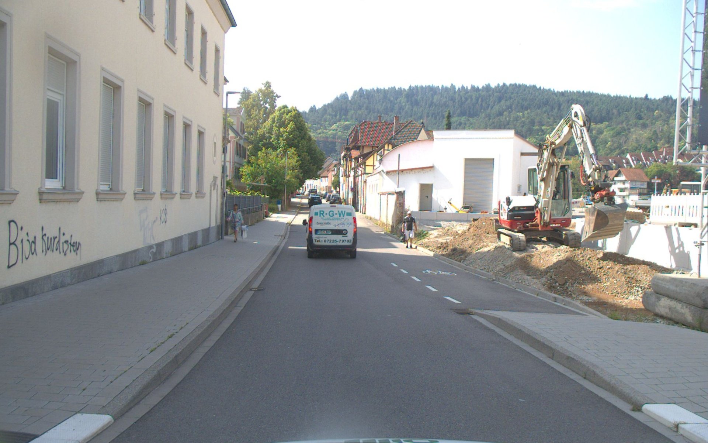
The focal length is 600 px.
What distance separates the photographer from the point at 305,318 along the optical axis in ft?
29.5

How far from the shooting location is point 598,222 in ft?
48.6

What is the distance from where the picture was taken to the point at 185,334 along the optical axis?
7.05 meters

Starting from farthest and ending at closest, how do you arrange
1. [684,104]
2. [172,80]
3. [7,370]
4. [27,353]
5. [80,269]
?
[172,80] > [80,269] > [684,104] > [27,353] > [7,370]

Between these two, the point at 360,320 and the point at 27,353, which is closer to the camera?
the point at 27,353

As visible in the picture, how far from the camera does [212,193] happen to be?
78.8ft

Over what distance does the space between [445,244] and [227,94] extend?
39.1ft

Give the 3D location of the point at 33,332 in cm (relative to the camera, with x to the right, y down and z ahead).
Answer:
(-369, 124, 673)

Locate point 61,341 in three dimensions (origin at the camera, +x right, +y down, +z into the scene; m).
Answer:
(-3.21, 1.26, 6.41)

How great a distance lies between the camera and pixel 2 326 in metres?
6.81

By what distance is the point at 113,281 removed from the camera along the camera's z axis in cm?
1134

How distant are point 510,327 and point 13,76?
770 cm

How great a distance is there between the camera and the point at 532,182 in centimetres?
2002

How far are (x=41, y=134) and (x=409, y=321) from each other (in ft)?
22.7

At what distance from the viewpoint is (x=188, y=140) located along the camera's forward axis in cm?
2000

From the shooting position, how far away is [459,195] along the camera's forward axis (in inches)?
1783

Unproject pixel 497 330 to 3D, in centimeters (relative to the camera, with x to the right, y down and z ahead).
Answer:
(190, 148, 820)

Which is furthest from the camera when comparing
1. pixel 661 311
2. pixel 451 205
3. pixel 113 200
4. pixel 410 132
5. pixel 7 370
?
pixel 410 132

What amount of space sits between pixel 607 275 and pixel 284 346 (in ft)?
33.4

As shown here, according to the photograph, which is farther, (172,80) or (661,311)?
(172,80)

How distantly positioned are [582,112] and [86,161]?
1216 cm

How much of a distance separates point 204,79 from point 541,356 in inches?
710

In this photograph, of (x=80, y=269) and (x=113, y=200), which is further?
(x=113, y=200)
